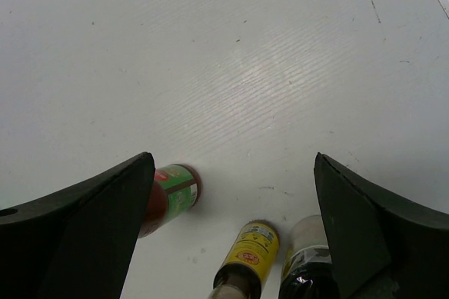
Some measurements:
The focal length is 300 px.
> From fingertips to the black-lidded jar seen at (308,286), what's the distance? No need to be exact.
0.12 metres
